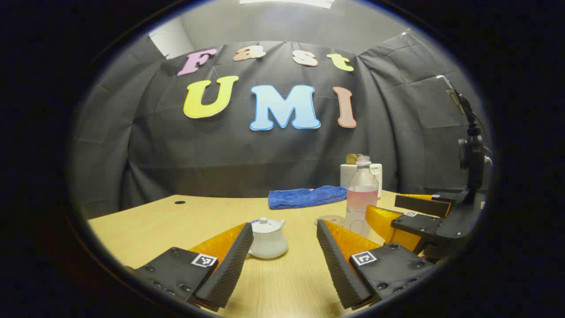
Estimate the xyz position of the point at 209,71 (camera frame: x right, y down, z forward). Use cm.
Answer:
(-37.2, -53.2, 50.1)

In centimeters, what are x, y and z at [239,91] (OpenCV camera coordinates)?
(-18.2, -35.0, 51.3)

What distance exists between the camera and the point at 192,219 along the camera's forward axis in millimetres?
296

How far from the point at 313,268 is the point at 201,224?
0.909ft

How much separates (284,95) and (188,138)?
17.92 inches

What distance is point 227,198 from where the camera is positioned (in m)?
0.506

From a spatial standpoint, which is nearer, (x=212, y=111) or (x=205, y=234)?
(x=205, y=234)

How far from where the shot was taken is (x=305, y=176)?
0.536 m

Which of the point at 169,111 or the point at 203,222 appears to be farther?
the point at 169,111

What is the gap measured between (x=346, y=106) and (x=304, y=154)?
1.097 feet

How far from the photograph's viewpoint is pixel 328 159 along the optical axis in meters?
0.542

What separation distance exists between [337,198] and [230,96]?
2.000 ft

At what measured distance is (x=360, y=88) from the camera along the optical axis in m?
0.563

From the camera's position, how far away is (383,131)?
0.573 meters

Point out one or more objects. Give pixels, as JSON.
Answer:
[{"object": "clear round coaster", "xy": [330, 220]}, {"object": "white teapot", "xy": [268, 238]}, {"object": "wooden bench", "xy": [150, 229]}, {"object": "water bottle", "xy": [362, 194]}]

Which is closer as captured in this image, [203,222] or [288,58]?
[203,222]

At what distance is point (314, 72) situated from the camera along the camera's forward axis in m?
0.539

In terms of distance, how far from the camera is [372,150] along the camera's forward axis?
56.5 cm
